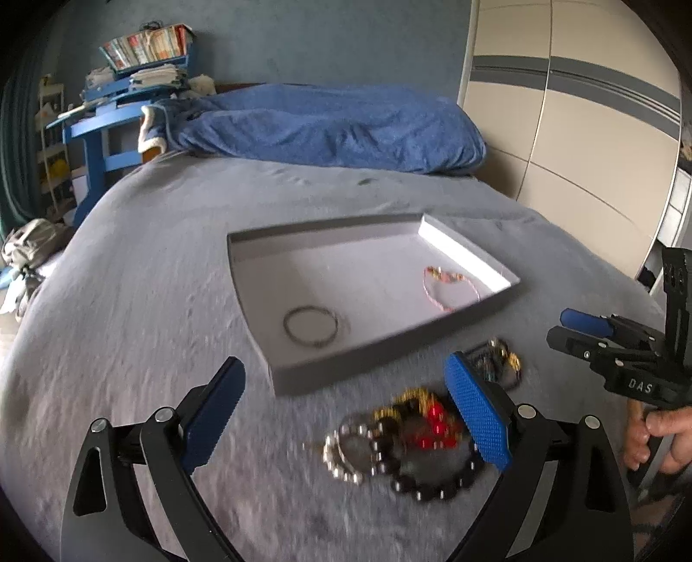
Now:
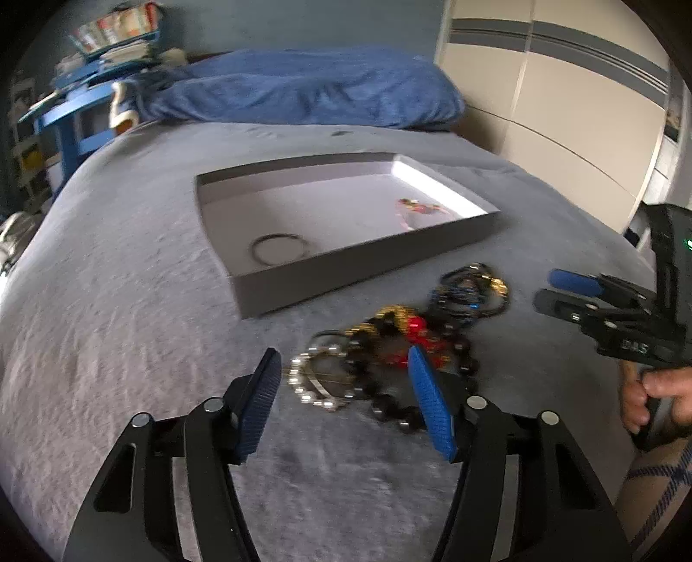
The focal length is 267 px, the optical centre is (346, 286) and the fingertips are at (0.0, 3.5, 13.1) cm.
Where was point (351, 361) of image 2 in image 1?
[377, 445]
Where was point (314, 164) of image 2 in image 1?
[343, 226]
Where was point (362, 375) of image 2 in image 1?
[385, 455]
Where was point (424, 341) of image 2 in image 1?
[440, 425]
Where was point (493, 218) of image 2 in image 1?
[514, 287]
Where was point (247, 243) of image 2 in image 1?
[280, 315]
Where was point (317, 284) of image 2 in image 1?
[349, 370]
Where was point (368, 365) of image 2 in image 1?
[391, 447]
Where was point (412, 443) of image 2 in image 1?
[422, 510]
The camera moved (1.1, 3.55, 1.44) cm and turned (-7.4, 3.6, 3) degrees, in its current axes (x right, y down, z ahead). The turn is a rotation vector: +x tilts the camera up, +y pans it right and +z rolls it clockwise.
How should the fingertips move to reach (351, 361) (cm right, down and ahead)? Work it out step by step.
In image 1: (377, 445)
Lens distortion: too large to triangulate
Depth by eye ≈ 13.5 cm
Right of the camera = (x - centre x) * depth / focal length = (351 - 346) * 13.5 / 267 = 0.3 cm
Down from the camera = (y - centre y) * depth / focal length = (361 - 286) * 13.5 / 267 = 3.8 cm
Offset = (right, down, depth) - fingertips = (0.3, 3.8, 13.5) - (0.0, 3.5, 13.1) = (0.3, 0.3, 0.4) cm
Is that point where the fingertips would close? yes
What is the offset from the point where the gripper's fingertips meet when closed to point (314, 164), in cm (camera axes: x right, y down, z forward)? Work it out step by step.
In image 1: (343, 226)
Lens distortion: too large to triangulate
Depth by eye ≈ 31.3 cm
Right of the camera ≈ -4.1 cm
Down from the camera ≈ -15.4 cm
Offset = (right, down, depth) - fingertips = (-4.1, -15.4, 31.3) - (0.0, 3.5, 13.1) = (-4.1, -18.9, 18.2) cm
Is that point where the fingertips would close? no
